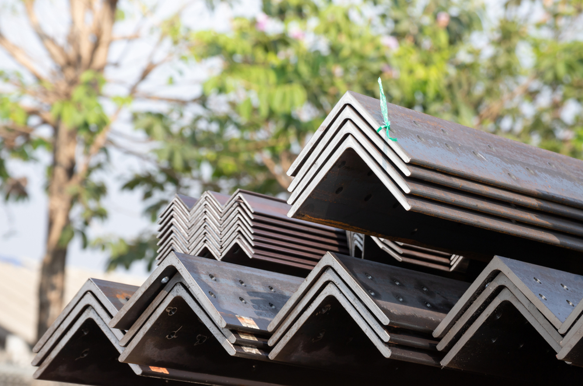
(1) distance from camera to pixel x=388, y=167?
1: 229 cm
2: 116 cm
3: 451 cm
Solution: 2
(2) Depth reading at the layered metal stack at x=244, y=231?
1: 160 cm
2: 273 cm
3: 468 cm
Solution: 1
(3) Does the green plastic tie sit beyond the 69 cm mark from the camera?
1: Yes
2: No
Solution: 1
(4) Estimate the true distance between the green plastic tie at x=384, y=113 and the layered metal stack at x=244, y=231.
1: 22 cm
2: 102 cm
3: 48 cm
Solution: 3
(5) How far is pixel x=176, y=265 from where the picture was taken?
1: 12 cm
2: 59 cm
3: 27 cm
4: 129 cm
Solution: 4
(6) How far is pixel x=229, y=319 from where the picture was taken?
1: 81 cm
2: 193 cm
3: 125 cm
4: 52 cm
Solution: 3
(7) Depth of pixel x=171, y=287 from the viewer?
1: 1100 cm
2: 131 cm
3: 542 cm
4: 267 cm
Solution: 2
